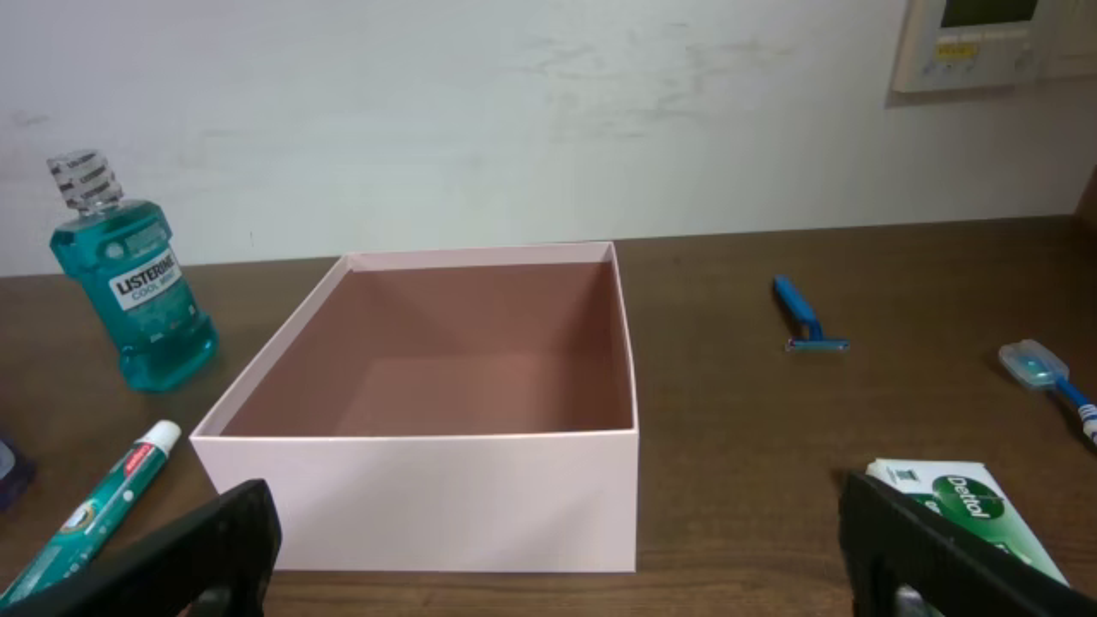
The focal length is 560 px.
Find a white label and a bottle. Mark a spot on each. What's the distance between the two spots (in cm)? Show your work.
White label: at (146, 281), depth ≈ 40.2 cm
Bottle: at (112, 249), depth ≈ 38.2 cm
Difference across the image ≈ 2.4 cm
Depth difference = 40.2 - 38.2 = 2.0 cm
Total distance = √(difference across the image² + depth difference²) = √(2.4² + 2.0²) = 3.1 cm
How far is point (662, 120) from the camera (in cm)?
56.2
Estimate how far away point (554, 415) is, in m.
0.374
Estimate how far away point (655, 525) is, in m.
0.291
